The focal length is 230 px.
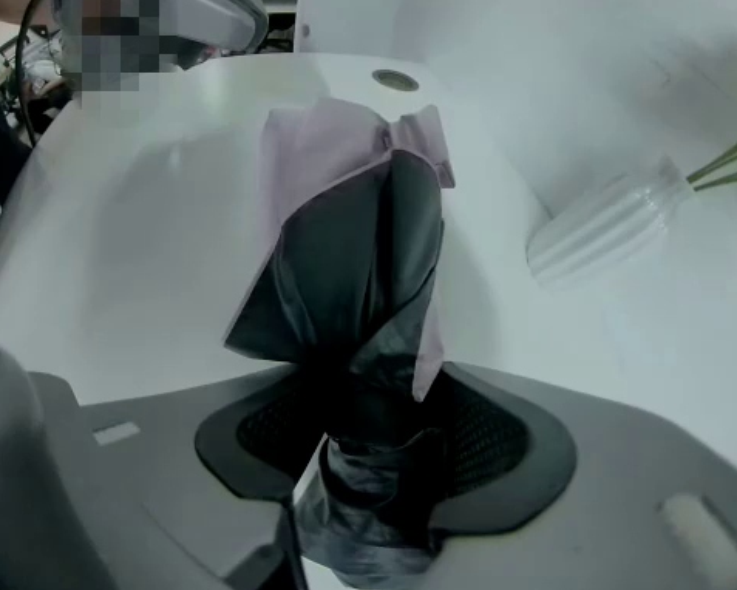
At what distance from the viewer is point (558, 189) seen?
0.174 metres

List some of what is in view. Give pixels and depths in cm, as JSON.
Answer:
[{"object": "folded umbrella", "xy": [349, 246], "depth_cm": 9.1}]

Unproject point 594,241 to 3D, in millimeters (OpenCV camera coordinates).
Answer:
(140, -27, 106)

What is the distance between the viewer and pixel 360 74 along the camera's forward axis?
0.224m

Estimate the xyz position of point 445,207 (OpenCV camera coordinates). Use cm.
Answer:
(6.2, -6.8, 16.9)

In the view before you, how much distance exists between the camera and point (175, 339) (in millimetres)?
110

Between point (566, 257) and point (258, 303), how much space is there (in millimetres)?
189

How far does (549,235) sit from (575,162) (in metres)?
0.093

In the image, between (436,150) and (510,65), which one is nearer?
(436,150)

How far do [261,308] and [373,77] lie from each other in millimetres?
317

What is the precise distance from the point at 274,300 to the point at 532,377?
0.545ft

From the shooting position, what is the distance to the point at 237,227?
0.444ft

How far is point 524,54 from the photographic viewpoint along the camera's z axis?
0.135 m

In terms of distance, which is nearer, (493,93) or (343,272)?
(343,272)

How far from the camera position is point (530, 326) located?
0.150 m

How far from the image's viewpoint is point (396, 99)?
0.214m

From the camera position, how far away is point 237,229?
0.135m

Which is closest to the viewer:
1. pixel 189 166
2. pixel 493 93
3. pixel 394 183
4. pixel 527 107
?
pixel 394 183
